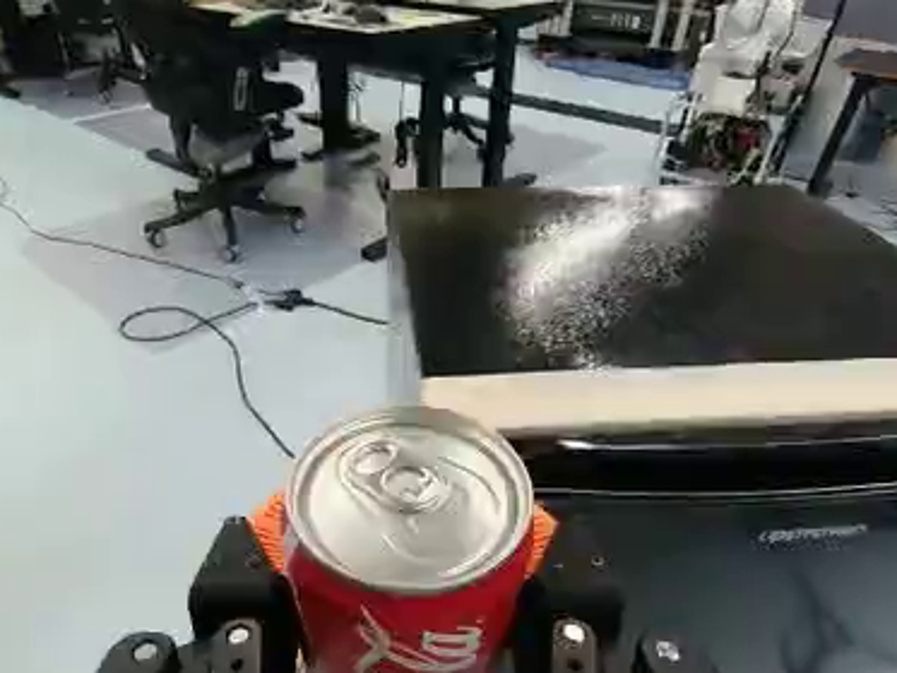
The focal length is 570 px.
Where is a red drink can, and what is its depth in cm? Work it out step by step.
Location: (410, 633)
Edge pixels: (296, 599), (513, 599)
Apparent size = 513 - 296 = 217 px
Real size: about 5.0 cm
Distance from the camera = focal length * real size / apparent size = 570 * 5.0 / 217 = 13.1 cm
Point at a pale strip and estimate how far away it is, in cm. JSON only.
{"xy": [753, 397], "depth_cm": 36.1}
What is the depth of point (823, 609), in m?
0.425
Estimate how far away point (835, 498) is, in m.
0.339
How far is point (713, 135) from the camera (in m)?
2.734
